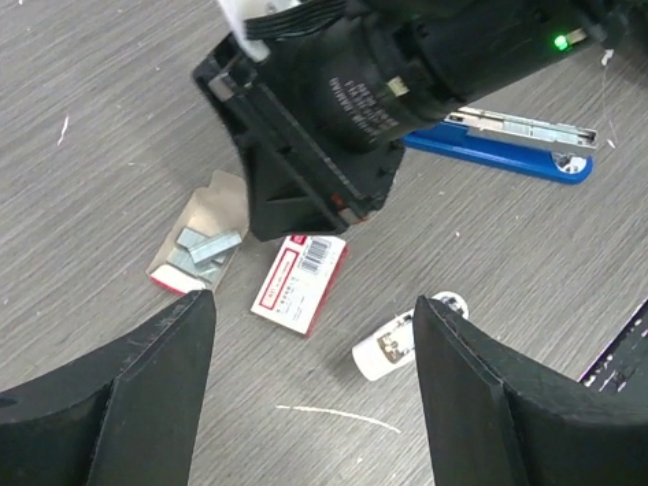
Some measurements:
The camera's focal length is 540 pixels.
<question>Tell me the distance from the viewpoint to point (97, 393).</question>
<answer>The camera is 78 mm from point (97, 393).</answer>
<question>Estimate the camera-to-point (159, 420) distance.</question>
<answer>Depth: 99 mm.</answer>
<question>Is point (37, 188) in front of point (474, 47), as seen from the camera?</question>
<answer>no</answer>
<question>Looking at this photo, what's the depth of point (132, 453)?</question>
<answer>Somewhere near 85 mm.</answer>
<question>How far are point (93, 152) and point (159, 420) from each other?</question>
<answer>Somewhere around 325 mm.</answer>
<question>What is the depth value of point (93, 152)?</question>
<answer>Estimated at 379 mm.</answer>
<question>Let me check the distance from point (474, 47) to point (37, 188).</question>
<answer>Just about 312 mm.</answer>
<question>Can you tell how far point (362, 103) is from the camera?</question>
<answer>It's about 207 mm away.</answer>
